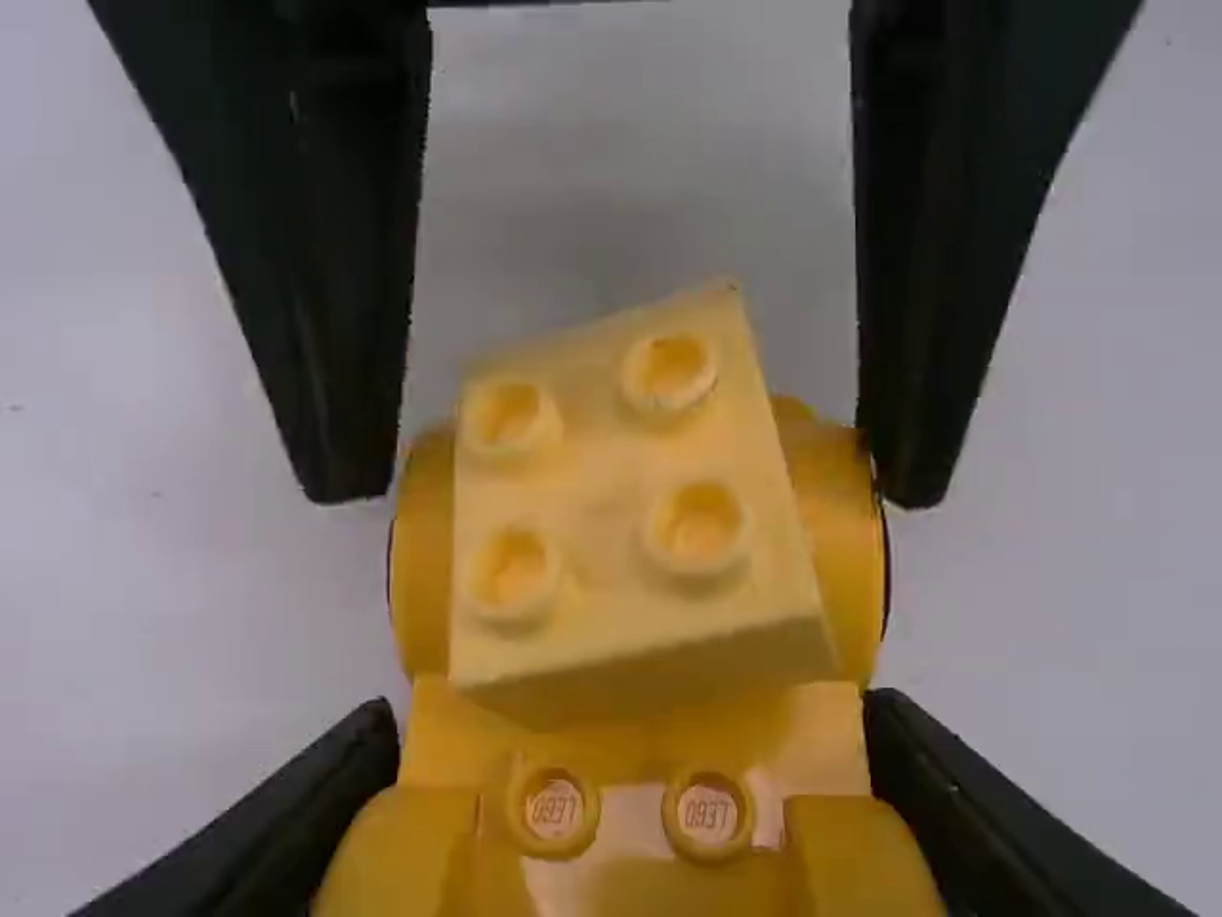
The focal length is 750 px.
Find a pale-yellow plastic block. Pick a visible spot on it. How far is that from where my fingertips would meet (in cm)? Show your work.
Where the fingertips would meet: at (631, 736), depth ≈ 9.5 cm
Pale-yellow plastic block: at (634, 574), depth ≈ 6.3 cm
Forward = object depth - fingertip depth = 6.3 - 9.5 = -3.2 cm
Right of the fingertips ≈ 0.0 cm
Down from the fingertips ≈ -2.5 cm
Total distance = √(forward² + right² + down²) = √((-3.2)² + 0.0² + (-2.5)²) = 4.1 cm
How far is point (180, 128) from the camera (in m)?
0.067
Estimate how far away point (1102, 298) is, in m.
0.143
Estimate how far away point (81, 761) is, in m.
0.103
